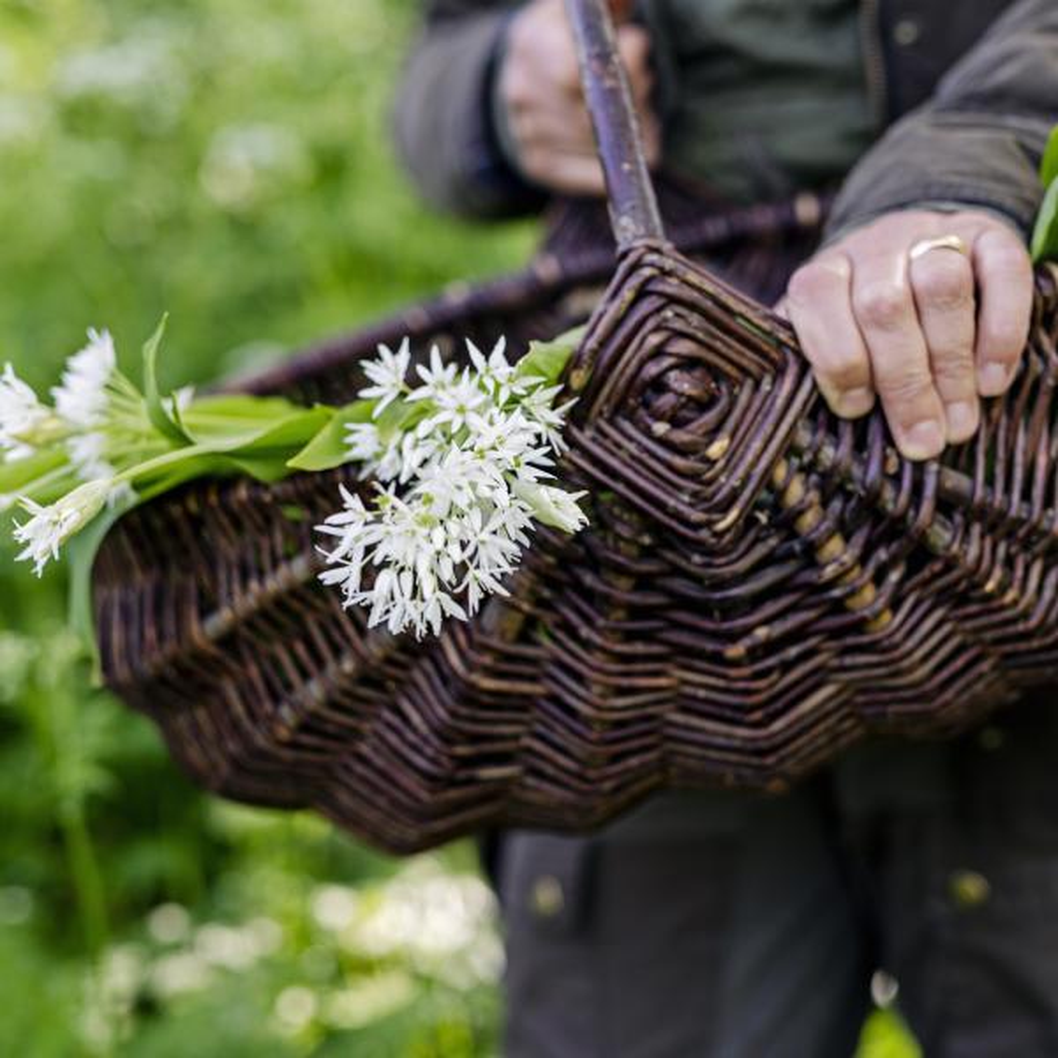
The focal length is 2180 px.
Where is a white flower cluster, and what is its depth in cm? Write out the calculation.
Location: (447, 489)
Endpoints: (387, 626), (503, 344)
Size in the image = √((503 − 387)² + (626 − 344)²) = 305 px
Real size ≈ 10.8 cm
Distance = focal length × real size / size in the image = 2180 × 10.8 / 305 = 77.2 cm
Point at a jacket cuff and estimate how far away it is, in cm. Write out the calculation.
Location: (946, 170)
Endpoints: (843, 186), (1041, 152)
Size in the image = √((1041 − 843)² + (186 − 152)²) = 201 px
Real size ≈ 8.2 cm
Distance = focal length × real size / size in the image = 2180 × 8.2 / 201 = 88.9 cm
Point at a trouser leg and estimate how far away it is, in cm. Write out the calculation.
Location: (686, 937)
Endpoints: (510, 947), (859, 926)
Size in the image = √((859 − 510)² + (947 − 926)²) = 350 px
Real size ≈ 19.6 cm
Distance = focal length × real size / size in the image = 2180 × 19.6 / 350 = 122.1 cm
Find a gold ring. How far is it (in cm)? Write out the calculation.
Location: (938, 245)
Endpoints: (908, 251), (965, 244)
Size in the image = √((965 − 908)² + (251 − 244)²) = 57 px
Real size ≈ 2.1 cm
Distance = focal length × real size / size in the image = 2180 × 2.1 / 57 = 80.3 cm
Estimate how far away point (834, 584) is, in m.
0.827
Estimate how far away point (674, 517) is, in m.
0.796
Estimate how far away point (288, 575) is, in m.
0.885
